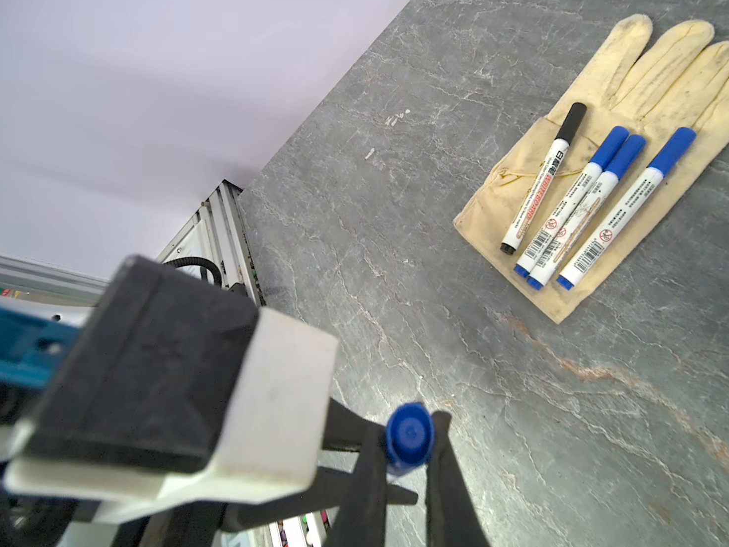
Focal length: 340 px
* **pixel column 701, row 97 z-depth:** 218 mm.
* **camera depth of the glove at column 669, row 57:** 238 mm.
* **pixel column 167, row 9 depth from viewpoint:** 439 mm.
* **distance from camera to pixel column 439, row 263:** 331 mm.
* **depth of pixel column 646, row 109:** 241 mm.
* **distance between pixel column 167, row 9 and the glove at column 669, row 57:** 554 mm.
* **estimated depth of pixel column 358, row 253:** 399 mm.
